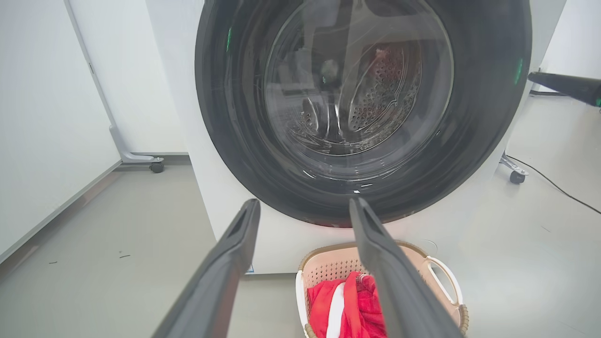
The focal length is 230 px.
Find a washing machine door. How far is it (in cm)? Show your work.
Position in the image: (226, 117)
Endpoints: (201, 114), (514, 114)
Apparent span = 514 - 201 = 313 px
Real span: about 45.2 cm
Depth = focal length * real span / apparent span = 230 * 45.2 / 313 = 33.2 cm
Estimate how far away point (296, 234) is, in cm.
48.9
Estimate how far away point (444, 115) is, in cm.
36.0
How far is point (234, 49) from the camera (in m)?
0.312
